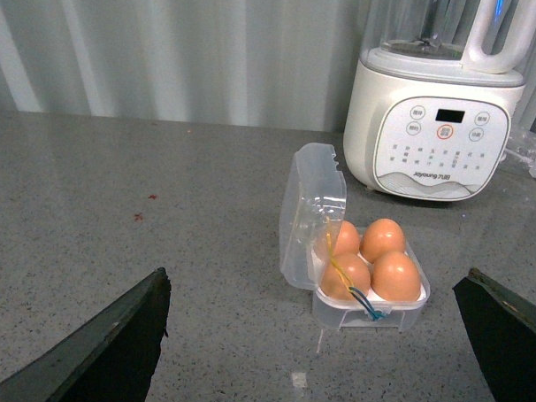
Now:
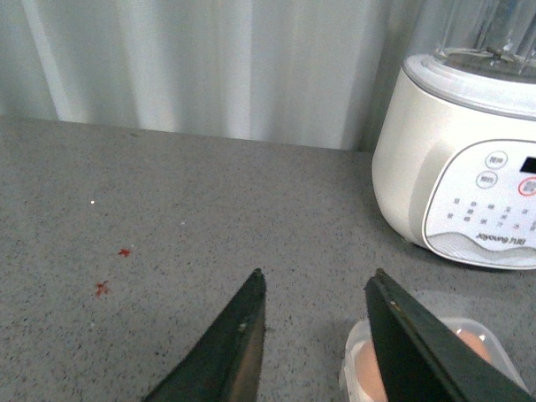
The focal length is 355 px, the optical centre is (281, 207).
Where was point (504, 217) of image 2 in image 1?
[431, 157]
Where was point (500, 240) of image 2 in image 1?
[431, 176]
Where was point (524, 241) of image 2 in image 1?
[449, 176]
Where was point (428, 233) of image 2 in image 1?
[378, 174]
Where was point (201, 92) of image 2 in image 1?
[207, 87]
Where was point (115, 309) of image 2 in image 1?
[149, 227]
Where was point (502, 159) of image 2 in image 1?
[422, 112]
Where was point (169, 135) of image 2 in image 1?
[182, 123]
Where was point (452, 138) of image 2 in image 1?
[387, 99]
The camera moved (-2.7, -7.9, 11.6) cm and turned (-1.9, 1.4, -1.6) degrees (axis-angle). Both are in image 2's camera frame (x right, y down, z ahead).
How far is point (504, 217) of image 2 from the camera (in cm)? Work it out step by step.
Match in image 1: (431, 157)
Lens distortion: small
Without the rotation = (431, 157) rotated by (1.9, -1.4, 1.6) degrees = (423, 150)
Parallax in x = 423 − 504 = -81 px
Pixels from centre = 423 − 281 = 142 px
Depth = (focal length × move right − pixels from centre × move ahead) ÷ parallax = (355 × (-2.7) − 142 × 11.6) ÷ (-81) = (-958.5 − 1647.2) ÷ (-81) = -2605.7 ÷ (-81) = 32.2 cm
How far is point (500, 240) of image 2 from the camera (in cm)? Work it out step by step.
Match in image 1: (431, 176)
Lens distortion: small
Without the rotation = (431, 176) rotated by (1.9, -1.4, 1.6) degrees = (422, 169)
Parallax in x = 422 − 500 = -78 px
Pixels from centre = 422 − 281 = 141 px
Depth = (focal length × move right − pixels from centre × move ahead) ÷ parallax = (355 × (-2.7) − 141 × 11.6) ÷ (-78) = (-958.5 − 1635.6) ÷ (-78) = -2594.1 ÷ (-78) = 33.3 cm
